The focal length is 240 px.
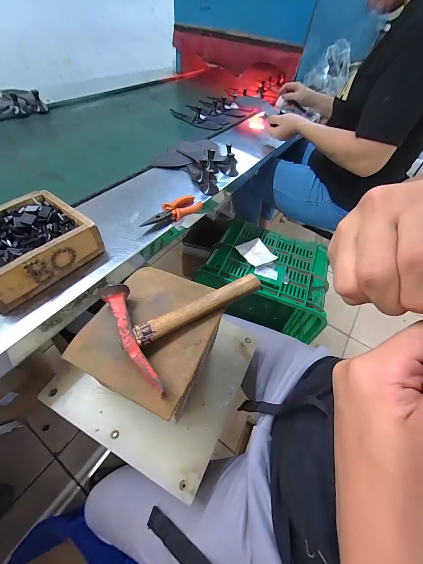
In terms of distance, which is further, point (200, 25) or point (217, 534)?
point (200, 25)

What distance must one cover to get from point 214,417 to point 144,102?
119.4cm

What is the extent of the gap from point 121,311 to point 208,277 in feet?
1.389

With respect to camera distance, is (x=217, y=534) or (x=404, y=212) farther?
(x=217, y=534)

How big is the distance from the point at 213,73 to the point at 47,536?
182.9 cm

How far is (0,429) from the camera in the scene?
84.8 cm

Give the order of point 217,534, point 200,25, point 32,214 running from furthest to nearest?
1. point 200,25
2. point 32,214
3. point 217,534

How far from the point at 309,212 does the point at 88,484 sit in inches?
47.26

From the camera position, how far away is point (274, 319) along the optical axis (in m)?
1.231

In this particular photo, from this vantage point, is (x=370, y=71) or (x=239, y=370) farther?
(x=370, y=71)

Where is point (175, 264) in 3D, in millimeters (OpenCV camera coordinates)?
(-212, -105, 1391)

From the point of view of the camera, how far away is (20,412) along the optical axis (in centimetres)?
87.1

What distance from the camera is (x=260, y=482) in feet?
1.054

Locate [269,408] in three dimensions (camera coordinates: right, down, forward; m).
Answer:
(0.094, 0.204, 0.381)

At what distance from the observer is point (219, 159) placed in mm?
658

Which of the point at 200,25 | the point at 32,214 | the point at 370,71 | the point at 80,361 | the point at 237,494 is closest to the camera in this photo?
the point at 80,361

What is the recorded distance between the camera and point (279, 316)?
1.231 meters

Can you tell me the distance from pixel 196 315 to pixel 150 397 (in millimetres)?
107

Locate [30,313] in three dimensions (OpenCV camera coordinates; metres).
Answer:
(-0.270, 0.048, 0.351)

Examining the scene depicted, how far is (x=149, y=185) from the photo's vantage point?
57.5 centimetres

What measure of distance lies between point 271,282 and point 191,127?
0.649 meters

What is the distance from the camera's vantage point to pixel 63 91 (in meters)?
1.137

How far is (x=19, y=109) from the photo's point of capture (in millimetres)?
799
